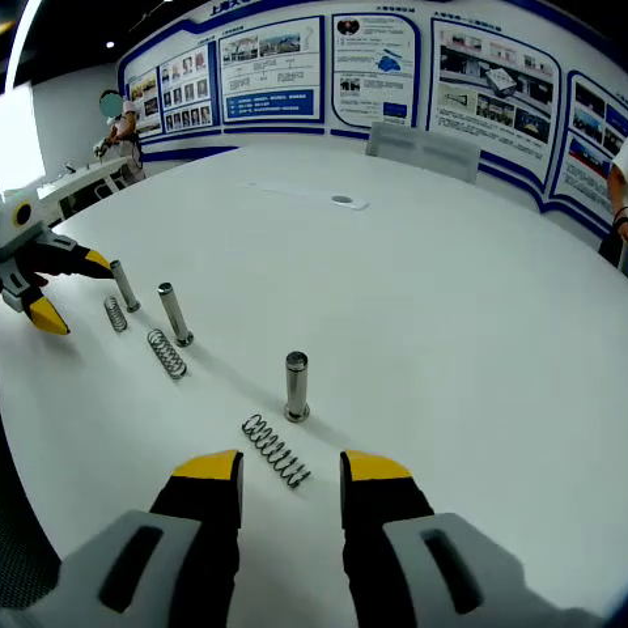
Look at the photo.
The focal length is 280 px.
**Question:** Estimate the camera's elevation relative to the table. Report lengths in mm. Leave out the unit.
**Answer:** 167

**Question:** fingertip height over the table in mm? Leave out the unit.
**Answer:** 35

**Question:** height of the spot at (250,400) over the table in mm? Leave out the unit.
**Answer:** 0

